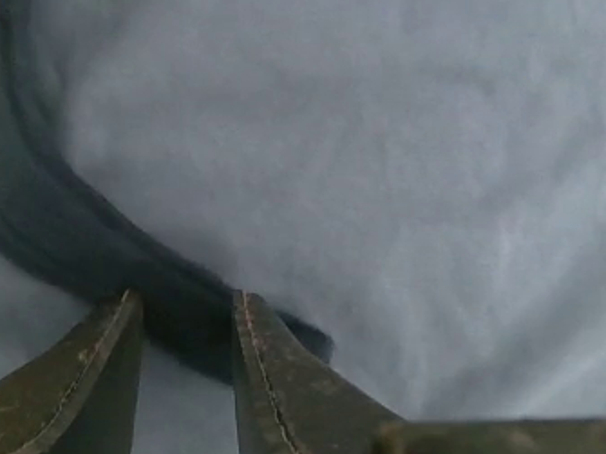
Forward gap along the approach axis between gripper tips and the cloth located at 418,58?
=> 4.6 centimeters
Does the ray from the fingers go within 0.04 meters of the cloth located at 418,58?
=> no
